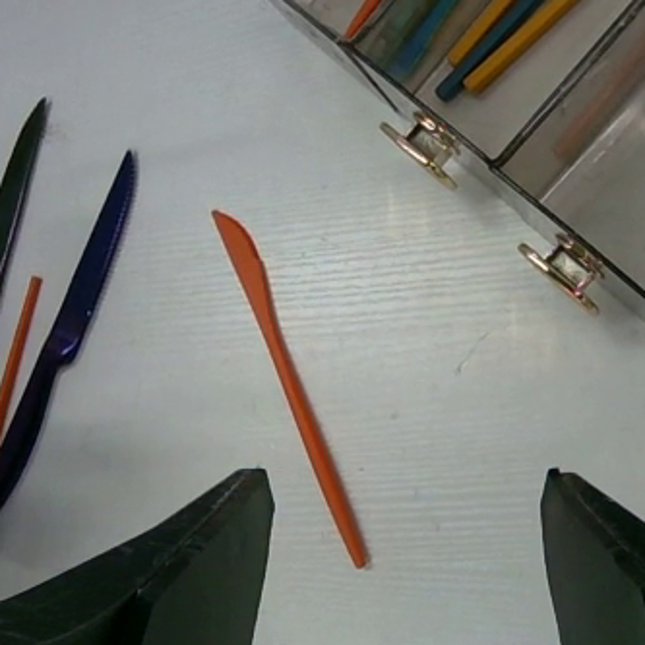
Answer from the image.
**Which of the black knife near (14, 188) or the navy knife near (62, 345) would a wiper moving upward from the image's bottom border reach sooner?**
the navy knife

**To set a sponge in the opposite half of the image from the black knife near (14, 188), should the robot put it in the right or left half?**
right

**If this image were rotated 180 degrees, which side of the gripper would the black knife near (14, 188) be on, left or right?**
right

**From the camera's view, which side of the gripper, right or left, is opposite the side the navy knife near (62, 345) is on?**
right

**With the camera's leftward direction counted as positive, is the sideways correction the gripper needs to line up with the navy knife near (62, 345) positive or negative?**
positive

